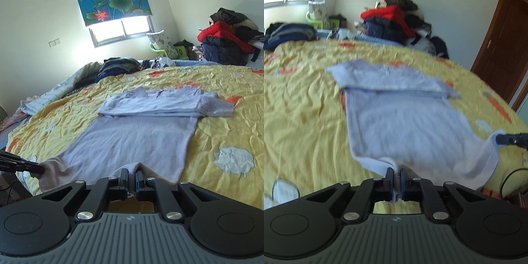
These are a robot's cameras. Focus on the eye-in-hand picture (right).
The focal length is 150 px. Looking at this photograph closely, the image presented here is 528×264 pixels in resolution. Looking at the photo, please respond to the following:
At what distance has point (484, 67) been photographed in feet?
6.217

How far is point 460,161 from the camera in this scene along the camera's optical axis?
26.0cm

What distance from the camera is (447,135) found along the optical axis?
12.00 inches

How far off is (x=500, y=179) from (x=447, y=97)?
29.0cm

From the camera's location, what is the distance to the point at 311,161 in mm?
189

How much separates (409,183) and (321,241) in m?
0.070

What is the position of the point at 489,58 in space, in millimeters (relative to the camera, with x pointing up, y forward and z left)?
(1117, 1787, -1409)

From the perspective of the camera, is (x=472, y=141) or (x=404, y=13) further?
(x=404, y=13)

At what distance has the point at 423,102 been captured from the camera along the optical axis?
0.376m

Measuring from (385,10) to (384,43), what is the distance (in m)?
0.965

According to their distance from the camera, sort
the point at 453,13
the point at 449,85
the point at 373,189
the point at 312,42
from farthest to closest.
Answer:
the point at 453,13 → the point at 312,42 → the point at 449,85 → the point at 373,189

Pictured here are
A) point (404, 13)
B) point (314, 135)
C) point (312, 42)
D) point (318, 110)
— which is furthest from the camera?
point (404, 13)

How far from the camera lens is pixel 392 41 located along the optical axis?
59.14 inches

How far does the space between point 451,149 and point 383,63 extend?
0.417 metres

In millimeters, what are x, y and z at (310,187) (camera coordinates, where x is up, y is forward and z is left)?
(-70, 163, 109)

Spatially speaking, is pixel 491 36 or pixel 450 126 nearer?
pixel 450 126

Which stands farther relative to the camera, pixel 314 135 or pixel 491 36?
pixel 491 36

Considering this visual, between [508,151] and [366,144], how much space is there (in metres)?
0.380

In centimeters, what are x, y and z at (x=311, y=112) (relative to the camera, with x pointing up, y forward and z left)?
(3.7, 25.3, 15.8)

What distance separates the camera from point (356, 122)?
0.263 m

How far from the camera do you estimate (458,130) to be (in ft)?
1.076

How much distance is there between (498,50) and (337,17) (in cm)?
264.9

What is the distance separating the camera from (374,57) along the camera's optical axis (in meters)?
0.563
